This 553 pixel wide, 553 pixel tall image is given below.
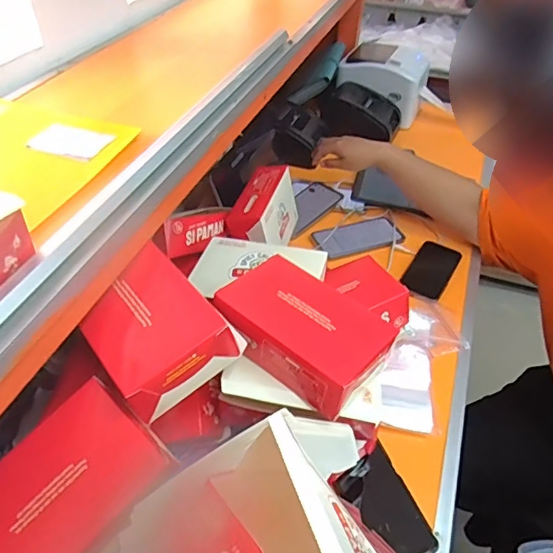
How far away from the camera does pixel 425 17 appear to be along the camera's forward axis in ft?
5.976

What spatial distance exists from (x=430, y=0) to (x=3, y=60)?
1.617 metres

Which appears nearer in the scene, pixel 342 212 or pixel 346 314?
pixel 346 314

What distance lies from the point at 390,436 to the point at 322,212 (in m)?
0.481

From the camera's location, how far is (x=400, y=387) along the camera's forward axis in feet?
2.347

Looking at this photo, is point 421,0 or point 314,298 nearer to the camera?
point 314,298

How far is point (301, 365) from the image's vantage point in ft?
1.687

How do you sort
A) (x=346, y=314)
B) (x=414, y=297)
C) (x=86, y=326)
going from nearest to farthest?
(x=86, y=326)
(x=346, y=314)
(x=414, y=297)

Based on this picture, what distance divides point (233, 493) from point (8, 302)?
0.754ft

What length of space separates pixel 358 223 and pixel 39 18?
629 mm

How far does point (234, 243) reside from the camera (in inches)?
29.42

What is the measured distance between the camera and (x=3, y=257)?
39.8cm

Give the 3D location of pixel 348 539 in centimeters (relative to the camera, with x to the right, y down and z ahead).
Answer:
(4.5, 16.4, 32.0)

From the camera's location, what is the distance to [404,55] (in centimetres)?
121.9

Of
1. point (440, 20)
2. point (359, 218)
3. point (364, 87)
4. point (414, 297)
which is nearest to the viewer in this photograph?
point (414, 297)

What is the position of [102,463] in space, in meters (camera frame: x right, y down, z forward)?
(-0.153, 0.164, 0.450)

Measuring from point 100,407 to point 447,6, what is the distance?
1823 millimetres

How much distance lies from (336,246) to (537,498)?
2.322 ft

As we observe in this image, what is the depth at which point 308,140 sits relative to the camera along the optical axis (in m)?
1.119

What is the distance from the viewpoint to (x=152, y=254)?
54.8 cm

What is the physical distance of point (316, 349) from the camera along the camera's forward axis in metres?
0.517

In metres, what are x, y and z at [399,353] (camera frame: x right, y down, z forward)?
(0.181, 0.114, 0.753)

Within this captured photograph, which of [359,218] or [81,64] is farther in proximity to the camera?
[359,218]
